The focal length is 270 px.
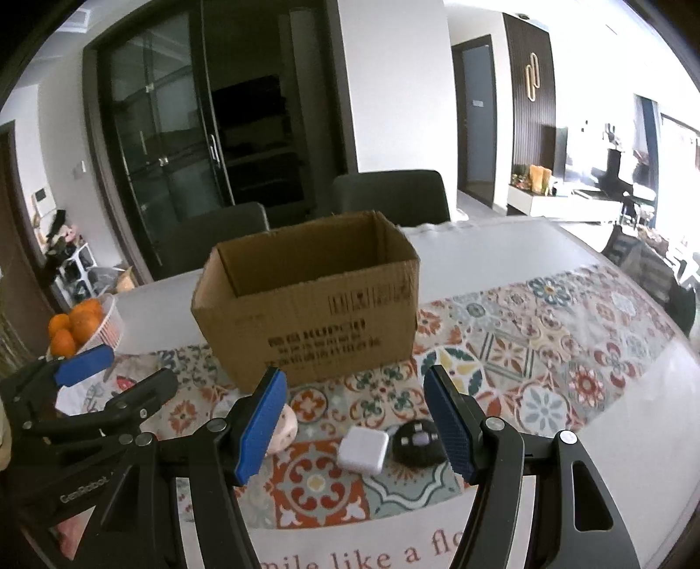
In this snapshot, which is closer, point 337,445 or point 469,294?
point 337,445

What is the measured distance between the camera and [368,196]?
0.786 m

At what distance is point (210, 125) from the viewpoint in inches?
41.92

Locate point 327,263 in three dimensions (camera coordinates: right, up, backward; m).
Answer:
(-0.038, 0.055, -0.389)

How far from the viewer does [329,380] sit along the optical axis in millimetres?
331

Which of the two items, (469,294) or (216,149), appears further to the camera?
(216,149)

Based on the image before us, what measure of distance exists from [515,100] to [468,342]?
107.40 inches

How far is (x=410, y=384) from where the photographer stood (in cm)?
31.2

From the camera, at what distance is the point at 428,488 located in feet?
0.690

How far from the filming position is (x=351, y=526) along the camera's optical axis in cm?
18.8

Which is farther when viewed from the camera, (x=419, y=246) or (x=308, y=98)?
(x=308, y=98)

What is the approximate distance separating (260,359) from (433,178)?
75.5 centimetres

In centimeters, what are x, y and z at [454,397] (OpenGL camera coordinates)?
(3.7, -3.5, -8.9)

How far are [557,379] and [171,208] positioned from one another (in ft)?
6.116

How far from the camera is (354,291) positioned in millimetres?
254

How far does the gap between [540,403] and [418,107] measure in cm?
145.1

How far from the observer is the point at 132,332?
445 mm

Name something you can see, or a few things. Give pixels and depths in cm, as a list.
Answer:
- cloth [547, 350]: 31.4 cm
